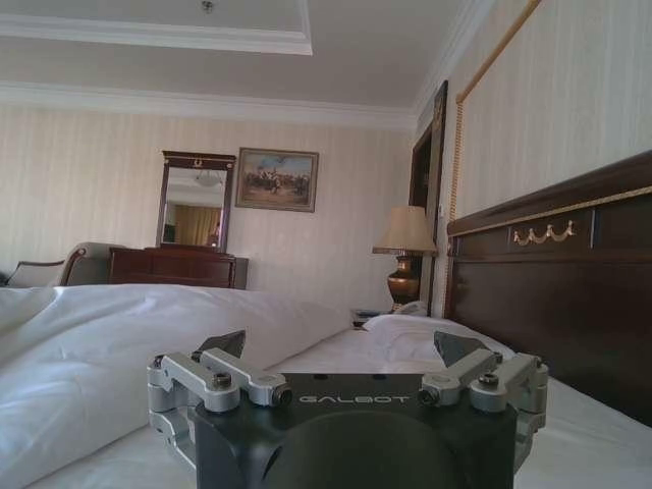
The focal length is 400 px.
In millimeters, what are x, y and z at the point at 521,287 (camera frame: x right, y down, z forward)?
(676, 136, 1345)

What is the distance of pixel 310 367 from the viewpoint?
1256 millimetres

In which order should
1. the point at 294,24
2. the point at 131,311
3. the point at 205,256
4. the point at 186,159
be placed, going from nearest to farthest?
1. the point at 131,311
2. the point at 294,24
3. the point at 205,256
4. the point at 186,159

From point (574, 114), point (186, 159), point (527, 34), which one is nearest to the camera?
point (574, 114)

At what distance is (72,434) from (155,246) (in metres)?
3.661

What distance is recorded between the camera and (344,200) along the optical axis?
3960mm

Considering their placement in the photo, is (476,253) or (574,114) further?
(476,253)

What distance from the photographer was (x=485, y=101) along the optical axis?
1.959 meters

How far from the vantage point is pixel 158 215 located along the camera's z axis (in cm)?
401.9

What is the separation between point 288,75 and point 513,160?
2432mm

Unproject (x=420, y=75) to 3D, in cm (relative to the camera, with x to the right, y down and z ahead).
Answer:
(80.5, -140.4, 323.6)

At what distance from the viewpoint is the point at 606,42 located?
1049 millimetres

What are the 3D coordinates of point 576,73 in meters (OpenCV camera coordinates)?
(0.761, -0.521, 1.180)

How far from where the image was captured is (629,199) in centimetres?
86.4

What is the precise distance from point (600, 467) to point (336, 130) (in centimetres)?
373.8

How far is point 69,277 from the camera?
331.1cm

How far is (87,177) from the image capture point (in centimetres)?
407.0

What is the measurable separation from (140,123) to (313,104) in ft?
5.875

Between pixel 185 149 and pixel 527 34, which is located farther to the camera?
pixel 185 149

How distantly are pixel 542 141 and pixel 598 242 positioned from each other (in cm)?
53.7

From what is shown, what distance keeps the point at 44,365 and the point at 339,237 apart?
132.19 inches

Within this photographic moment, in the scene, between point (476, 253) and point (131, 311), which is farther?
point (476, 253)

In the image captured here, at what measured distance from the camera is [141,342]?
2.625 ft
